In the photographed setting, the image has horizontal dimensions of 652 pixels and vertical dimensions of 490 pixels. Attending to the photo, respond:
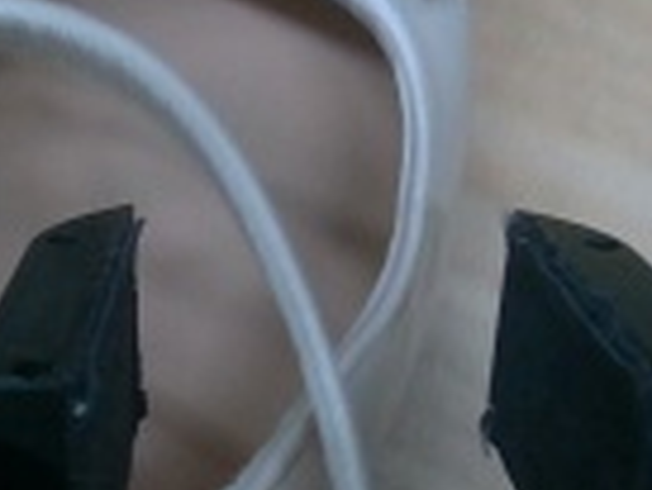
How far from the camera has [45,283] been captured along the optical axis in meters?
0.086

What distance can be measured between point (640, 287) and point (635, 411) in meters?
0.016

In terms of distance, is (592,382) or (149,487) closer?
(592,382)

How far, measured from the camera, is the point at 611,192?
176 mm

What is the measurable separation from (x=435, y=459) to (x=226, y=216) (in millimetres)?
48

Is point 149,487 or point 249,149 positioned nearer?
point 149,487

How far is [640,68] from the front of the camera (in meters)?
0.186

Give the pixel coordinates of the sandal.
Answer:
(164, 35)

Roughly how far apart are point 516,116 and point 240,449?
0.073 m

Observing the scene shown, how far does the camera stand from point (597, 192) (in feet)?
0.575

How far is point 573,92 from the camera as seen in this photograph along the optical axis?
7.15 inches

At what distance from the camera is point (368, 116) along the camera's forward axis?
174mm

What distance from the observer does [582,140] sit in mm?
178

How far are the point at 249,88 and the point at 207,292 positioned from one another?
36 millimetres

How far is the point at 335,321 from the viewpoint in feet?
0.523

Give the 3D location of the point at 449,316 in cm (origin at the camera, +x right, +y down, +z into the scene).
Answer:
(1.9, 1.1, 16.3)

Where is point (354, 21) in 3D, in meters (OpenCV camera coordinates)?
(0.004, -0.038, 0.180)
